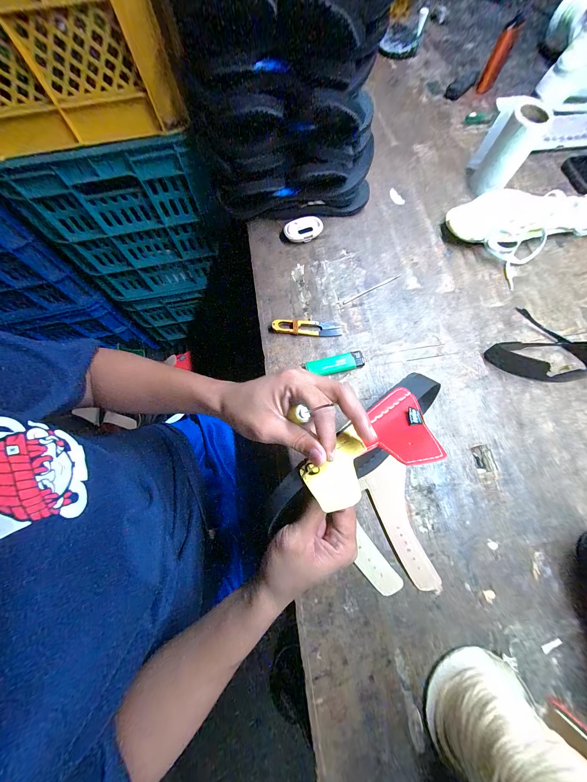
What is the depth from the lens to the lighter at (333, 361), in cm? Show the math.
Edges: (306, 370), (363, 358)
True size parallel to the image plane ≈ 8.2 cm
Size in pixels = √((363 - 306)² + (370 - 358)²) = 58 px
Focal length ≈ 260 px
Distance from the camera = focal length · true size / size in pixels = 260 · 8.2 / 58 = 36.8 cm
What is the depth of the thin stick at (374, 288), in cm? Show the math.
Edges: (341, 305), (400, 275)
True size parallel to the image plane ≈ 10.4 cm
Size in pixels = √((400 - 341)² + (305 - 275)²) = 66 px
Distance from the camera = focal length · true size / size in pixels = 260 · 10.4 / 66 = 41.0 cm
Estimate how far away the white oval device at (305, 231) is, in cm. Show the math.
Edges: (284, 236), (323, 223)
True size parallel to the image plane ≈ 6.8 cm
Size in pixels = √((323 - 284)² + (236 - 223)²) = 41 px
Distance from the camera = focal length · true size / size in pixels = 260 · 6.8 / 41 = 43.1 cm
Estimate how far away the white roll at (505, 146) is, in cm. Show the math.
Edges: (535, 98), (475, 196)
True size parallel to the image plane ≈ 18.7 cm
Size in pixels = √((535 - 475)² + (196 - 98)²) = 115 px
Distance from the camera = focal length · true size / size in pixels = 260 · 18.7 / 115 = 42.3 cm
